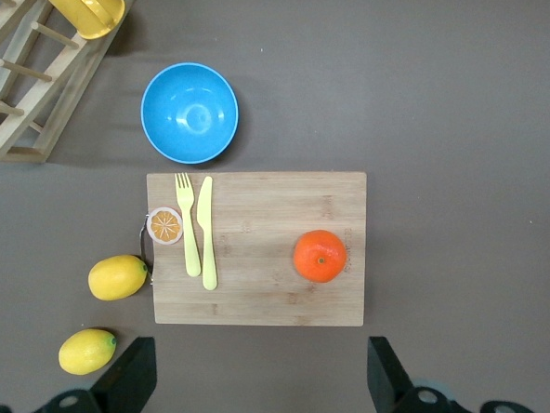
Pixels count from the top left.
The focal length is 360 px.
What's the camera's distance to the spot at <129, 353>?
~136 mm.
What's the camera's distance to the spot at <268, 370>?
~580 mm.
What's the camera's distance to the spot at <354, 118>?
~529 mm.
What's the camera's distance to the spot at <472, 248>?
~538 mm.
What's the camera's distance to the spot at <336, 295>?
~551 mm.
